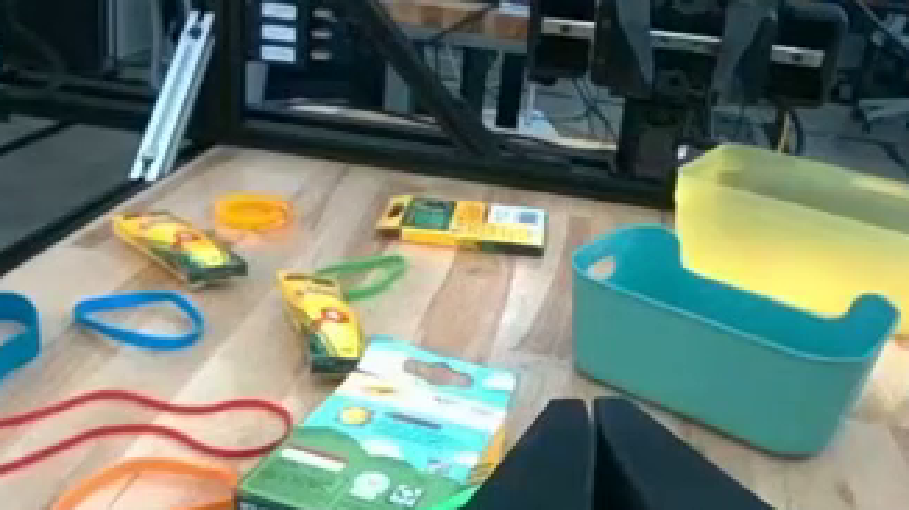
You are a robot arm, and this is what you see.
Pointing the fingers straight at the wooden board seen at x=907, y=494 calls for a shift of 166 mm to the right and 174 mm down.
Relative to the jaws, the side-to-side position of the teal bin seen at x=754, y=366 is 95 mm to the right.
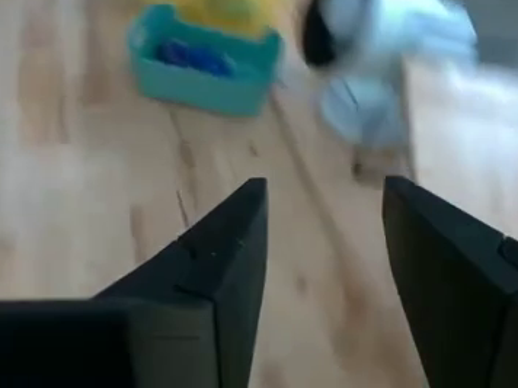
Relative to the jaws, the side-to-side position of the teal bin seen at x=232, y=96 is 70 mm to the left.
